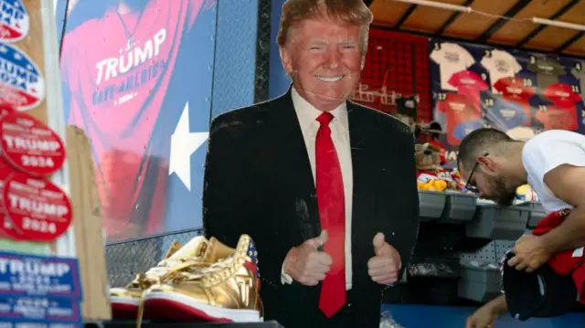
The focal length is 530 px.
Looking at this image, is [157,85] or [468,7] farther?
[468,7]

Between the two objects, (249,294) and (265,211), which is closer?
(249,294)

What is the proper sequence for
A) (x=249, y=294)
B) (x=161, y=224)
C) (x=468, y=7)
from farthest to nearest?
1. (x=468, y=7)
2. (x=161, y=224)
3. (x=249, y=294)

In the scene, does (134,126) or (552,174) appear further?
(134,126)

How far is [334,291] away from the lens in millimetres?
1519

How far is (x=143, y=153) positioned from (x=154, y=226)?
0.35m

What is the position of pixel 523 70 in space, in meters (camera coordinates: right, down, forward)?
(2.12, -0.86, 4.92)

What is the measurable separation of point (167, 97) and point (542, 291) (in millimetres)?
1576

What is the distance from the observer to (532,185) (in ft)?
6.27

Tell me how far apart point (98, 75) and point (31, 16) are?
1.85m

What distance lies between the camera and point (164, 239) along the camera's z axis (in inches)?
76.8

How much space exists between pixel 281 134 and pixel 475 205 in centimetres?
109

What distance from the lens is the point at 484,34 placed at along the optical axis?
4.91 metres

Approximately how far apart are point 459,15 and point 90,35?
3.26 meters

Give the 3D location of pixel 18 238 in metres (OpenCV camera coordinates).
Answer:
(-0.32, 0.09, 0.63)

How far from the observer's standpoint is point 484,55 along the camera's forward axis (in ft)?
16.0

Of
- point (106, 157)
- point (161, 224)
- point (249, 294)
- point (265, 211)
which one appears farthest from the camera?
point (106, 157)

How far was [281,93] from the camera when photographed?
1.72 meters

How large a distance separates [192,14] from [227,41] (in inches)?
11.7

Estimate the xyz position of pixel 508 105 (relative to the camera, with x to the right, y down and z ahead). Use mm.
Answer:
(1895, -513, 4688)

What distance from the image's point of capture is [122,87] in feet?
7.79

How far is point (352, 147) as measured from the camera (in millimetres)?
1630

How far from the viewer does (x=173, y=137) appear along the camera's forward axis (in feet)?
6.79
